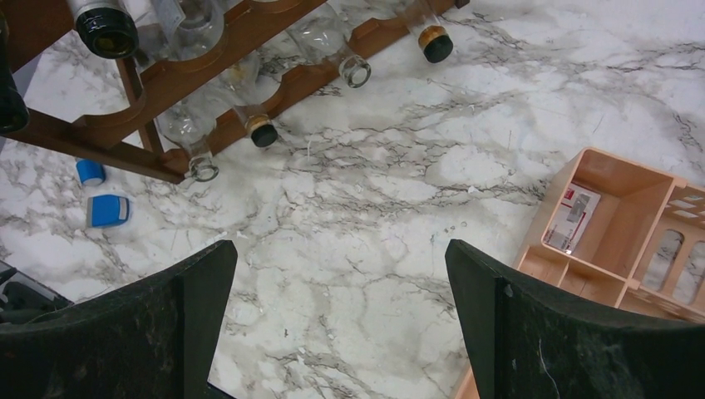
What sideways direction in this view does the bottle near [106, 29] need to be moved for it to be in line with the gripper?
right
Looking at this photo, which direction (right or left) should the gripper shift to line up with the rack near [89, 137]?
left
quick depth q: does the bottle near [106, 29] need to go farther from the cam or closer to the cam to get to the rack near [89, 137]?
farther
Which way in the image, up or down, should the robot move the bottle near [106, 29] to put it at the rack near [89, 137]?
down
